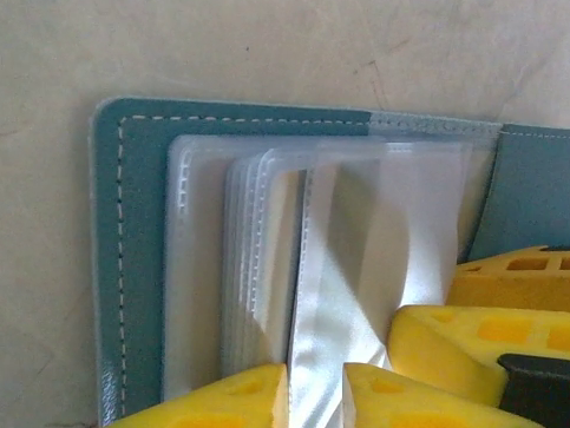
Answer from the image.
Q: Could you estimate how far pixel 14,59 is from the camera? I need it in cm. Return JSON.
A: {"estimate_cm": 6.4}
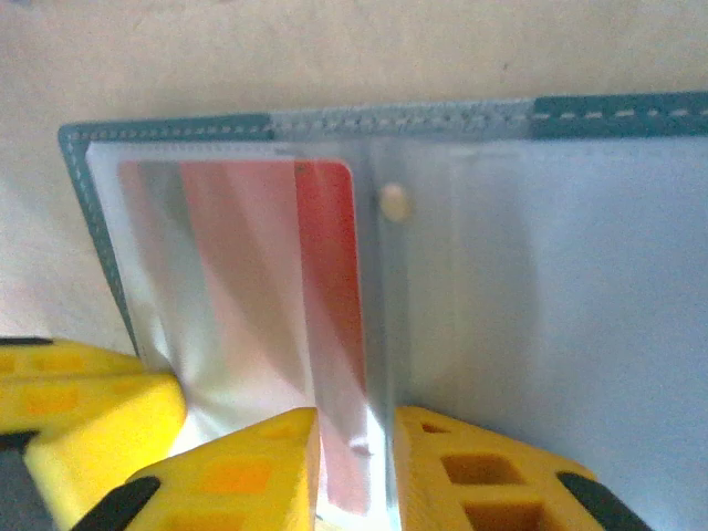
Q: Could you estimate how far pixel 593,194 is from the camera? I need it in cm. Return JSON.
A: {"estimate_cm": 6.0}
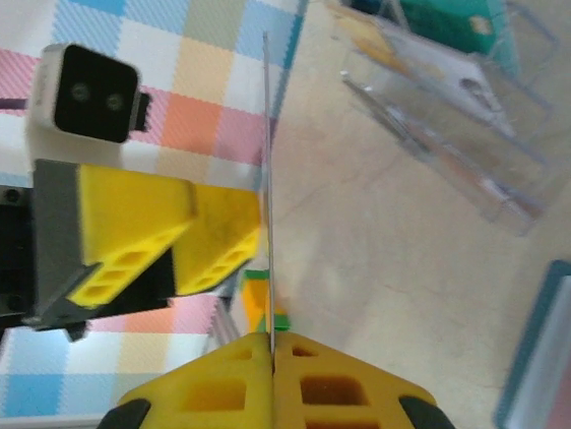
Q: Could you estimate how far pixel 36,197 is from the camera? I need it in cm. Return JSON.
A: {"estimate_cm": 13.8}
